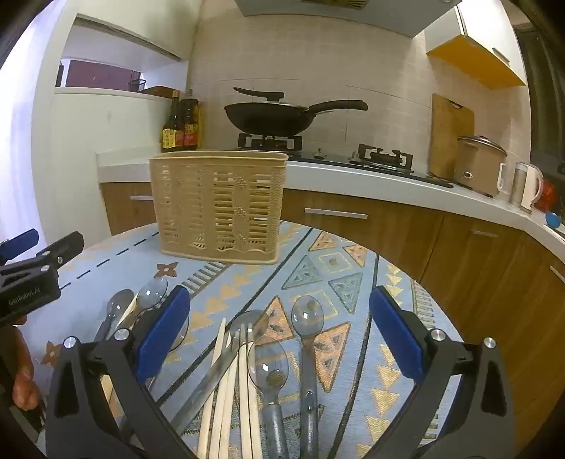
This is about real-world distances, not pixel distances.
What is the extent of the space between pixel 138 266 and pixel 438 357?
0.340 meters

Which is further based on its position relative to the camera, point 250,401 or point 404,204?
point 404,204

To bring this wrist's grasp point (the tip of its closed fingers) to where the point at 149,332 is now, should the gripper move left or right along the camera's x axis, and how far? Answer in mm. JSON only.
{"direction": "left", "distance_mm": 50}

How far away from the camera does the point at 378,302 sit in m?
0.093

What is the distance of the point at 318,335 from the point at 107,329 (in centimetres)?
22.6

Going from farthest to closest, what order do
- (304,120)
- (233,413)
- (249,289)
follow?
(304,120)
(249,289)
(233,413)

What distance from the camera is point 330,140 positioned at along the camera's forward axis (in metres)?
0.959

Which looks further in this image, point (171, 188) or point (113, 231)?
point (113, 231)

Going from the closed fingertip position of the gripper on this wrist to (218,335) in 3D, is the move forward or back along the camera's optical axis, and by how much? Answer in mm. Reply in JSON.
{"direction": "forward", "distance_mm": 57}

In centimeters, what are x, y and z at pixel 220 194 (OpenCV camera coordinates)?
(-7.6, -4.4, 26.1)

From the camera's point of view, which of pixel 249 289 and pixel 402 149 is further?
pixel 402 149

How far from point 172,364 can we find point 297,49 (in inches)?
46.90

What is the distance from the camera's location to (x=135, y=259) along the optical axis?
279mm

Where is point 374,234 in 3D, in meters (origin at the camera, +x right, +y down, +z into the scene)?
(0.227, 0.011, 0.498)

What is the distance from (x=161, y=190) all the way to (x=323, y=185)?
317 mm

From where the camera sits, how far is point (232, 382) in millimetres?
141

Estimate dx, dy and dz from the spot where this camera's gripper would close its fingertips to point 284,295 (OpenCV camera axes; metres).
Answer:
(0.002, 0.042, 0.122)

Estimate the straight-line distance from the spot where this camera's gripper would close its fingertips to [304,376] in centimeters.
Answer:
9.4

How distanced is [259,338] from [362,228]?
38.5cm

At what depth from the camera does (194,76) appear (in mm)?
865

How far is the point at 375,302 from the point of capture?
0.097 meters

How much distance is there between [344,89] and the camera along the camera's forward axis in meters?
0.846

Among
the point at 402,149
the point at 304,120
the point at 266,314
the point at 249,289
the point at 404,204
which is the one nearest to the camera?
the point at 266,314

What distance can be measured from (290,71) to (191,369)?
112.2cm

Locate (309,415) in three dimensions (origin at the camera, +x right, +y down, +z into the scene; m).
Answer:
(0.021, 0.143, 0.120)

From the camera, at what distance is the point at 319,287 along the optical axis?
0.881 ft

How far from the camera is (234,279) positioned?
0.270m
